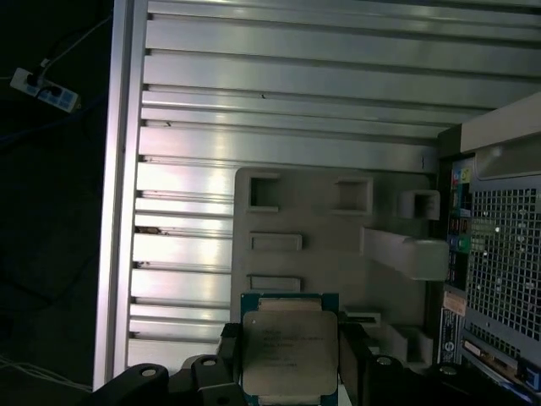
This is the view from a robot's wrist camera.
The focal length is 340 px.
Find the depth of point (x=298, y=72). In this image, the depth of point (x=298, y=72) is roughly 375 mm.
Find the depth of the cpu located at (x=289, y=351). In this image, the depth of the cpu located at (x=289, y=351) is roughly 149 mm.
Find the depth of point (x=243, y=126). In this image, the depth of point (x=243, y=126) is roughly 376 mm.
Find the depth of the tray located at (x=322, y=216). In this image, the depth of the tray located at (x=322, y=216) is roughly 369 mm.
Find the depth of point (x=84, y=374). In this image, the depth of point (x=84, y=374) is roughly 1188 mm.
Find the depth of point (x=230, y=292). In this image, the depth of point (x=230, y=292) is roughly 375 mm.
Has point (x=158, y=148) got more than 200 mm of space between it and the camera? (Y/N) Y
